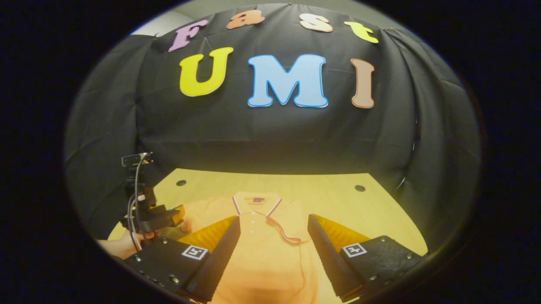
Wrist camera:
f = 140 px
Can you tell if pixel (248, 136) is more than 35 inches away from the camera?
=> no
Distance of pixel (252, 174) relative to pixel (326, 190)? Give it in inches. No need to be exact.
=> 14
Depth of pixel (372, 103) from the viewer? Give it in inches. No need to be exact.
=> 20
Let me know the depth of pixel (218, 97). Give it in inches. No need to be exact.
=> 22
